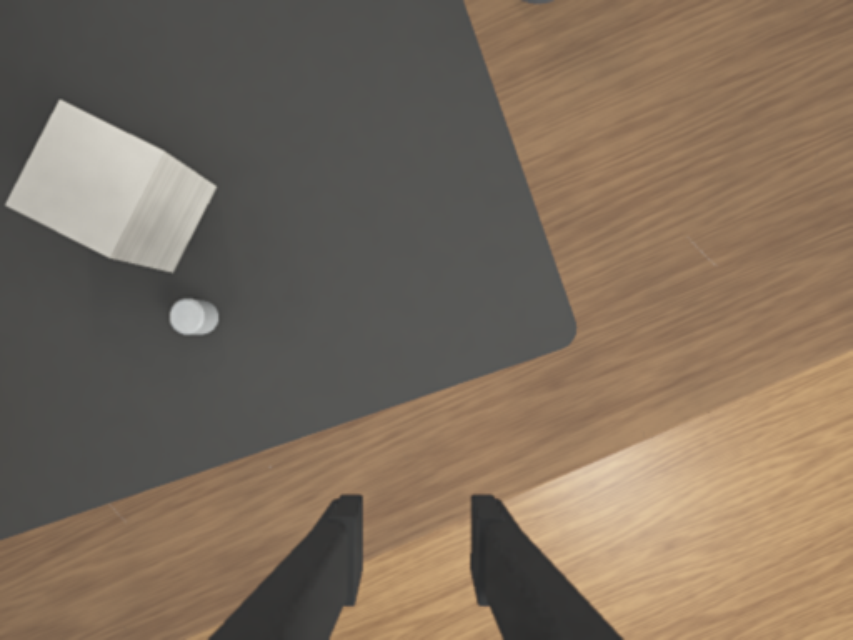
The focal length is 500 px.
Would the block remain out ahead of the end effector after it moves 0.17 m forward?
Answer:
no
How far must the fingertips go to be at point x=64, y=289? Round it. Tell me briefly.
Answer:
0.28 m from the fingertips.
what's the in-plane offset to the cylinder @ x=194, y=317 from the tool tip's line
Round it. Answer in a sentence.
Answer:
The offset is 0.13 m to the left and 0.07 m up.
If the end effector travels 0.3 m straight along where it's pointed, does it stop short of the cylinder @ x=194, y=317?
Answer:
no
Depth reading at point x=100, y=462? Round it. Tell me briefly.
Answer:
0.31 m from the camera.
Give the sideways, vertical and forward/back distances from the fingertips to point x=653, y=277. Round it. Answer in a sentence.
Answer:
Travel 0.15 m to the right, 0.10 m up and 0.14 m forward.
